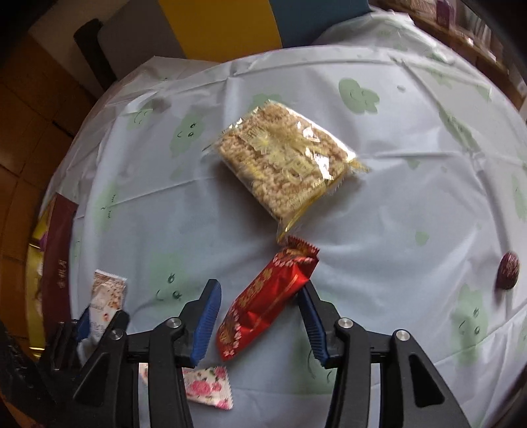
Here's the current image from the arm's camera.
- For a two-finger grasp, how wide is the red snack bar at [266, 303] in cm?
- Roughly 2.3 centimeters
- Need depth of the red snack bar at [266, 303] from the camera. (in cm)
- Roughly 10.3 centimeters
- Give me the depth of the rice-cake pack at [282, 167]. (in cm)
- Roughly 13.0 centimeters
